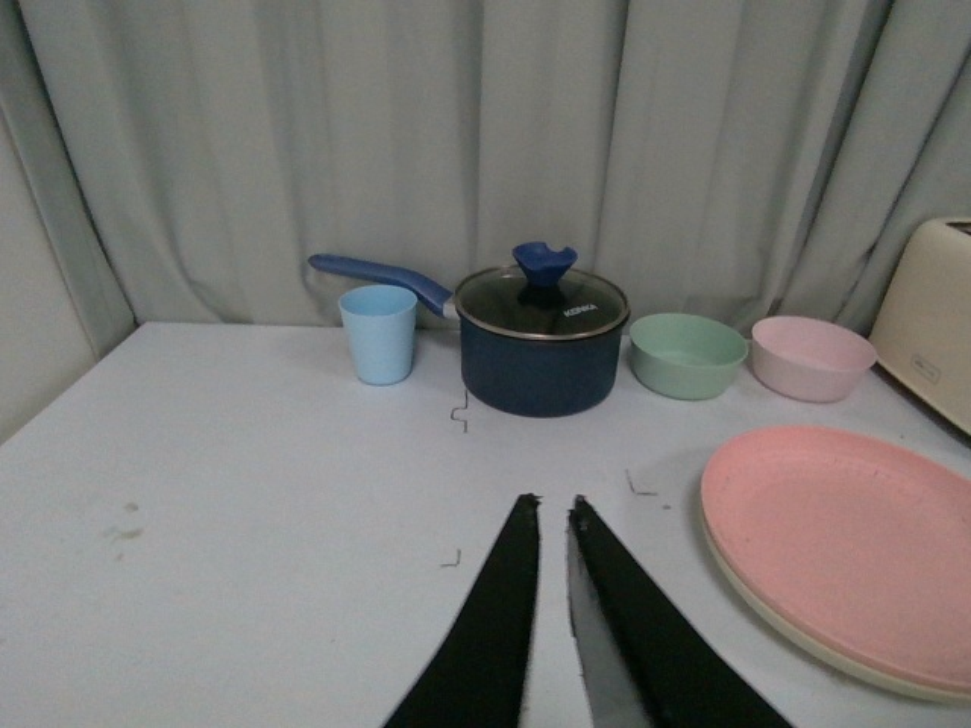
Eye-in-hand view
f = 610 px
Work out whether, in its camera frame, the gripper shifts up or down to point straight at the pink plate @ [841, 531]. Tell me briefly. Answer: It's down.
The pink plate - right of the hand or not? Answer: Yes.
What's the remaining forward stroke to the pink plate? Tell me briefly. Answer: Estimated 24.4 cm.
